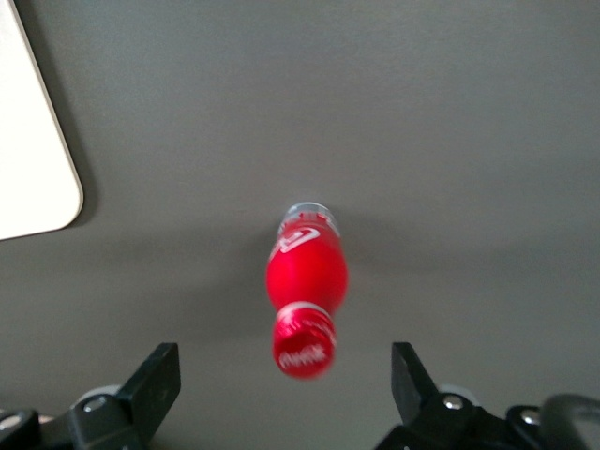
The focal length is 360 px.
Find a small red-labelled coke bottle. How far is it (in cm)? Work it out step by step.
Location: (307, 271)
Edge pixels: (267, 290), (345, 290)
Span in the image = 345 - 267 = 78 px
True span ≈ 4.3 cm
Depth = focal length × true span / span in the image = 360 × 4.3 / 78 = 19.8 cm
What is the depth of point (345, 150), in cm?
29.8
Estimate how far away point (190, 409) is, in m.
0.369
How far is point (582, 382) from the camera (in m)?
0.359
